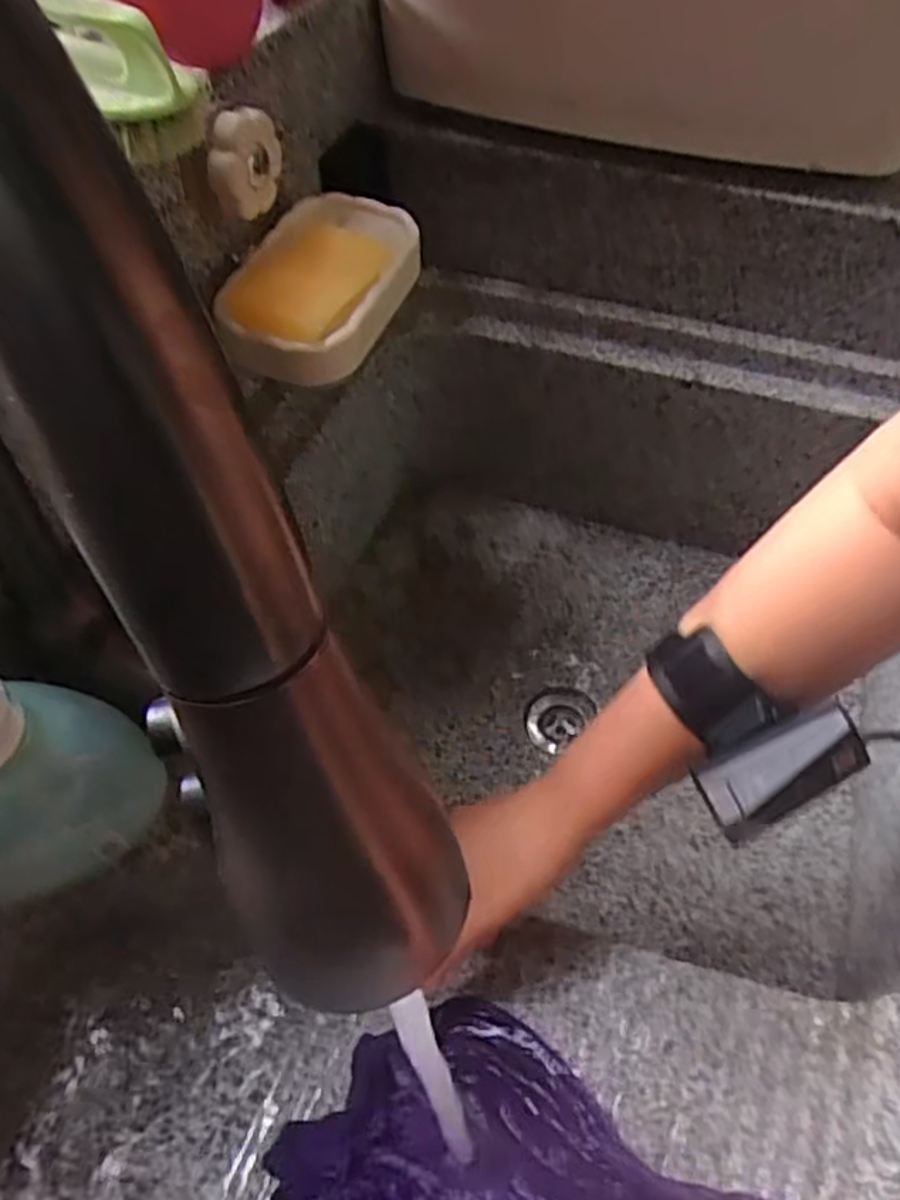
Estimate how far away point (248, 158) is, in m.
0.455
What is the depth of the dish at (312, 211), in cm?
51.0
